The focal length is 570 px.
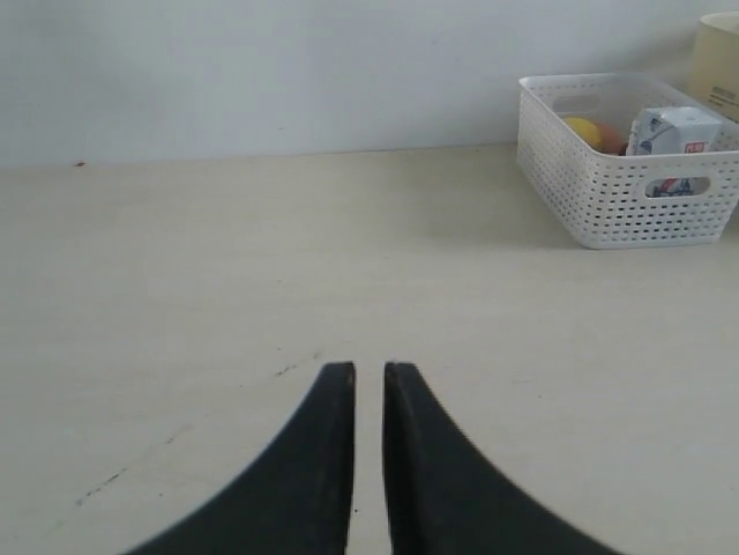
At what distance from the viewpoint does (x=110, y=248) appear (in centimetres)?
50.4

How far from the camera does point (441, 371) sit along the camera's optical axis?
0.372 meters

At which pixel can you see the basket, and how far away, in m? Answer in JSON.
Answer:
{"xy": [624, 197], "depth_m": 0.464}

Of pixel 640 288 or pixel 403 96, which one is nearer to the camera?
pixel 640 288

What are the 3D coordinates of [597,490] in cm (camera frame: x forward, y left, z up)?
(29.8, -12.0, -12.4)

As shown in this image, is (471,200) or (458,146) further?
(458,146)

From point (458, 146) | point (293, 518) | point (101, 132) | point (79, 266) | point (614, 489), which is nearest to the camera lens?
point (293, 518)

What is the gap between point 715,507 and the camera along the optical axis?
0.290m

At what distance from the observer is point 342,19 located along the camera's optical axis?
598 millimetres

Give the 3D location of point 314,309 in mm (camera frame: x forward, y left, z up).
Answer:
(428, 39, -43)

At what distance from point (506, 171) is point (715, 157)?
0.219 meters

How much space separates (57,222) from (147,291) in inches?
6.54

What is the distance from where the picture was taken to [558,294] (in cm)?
44.1

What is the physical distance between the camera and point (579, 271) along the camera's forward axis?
1.538 feet

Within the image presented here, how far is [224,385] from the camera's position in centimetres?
36.3

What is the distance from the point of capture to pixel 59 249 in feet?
1.654

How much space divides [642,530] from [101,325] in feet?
1.191

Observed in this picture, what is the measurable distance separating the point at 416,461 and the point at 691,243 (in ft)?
1.647
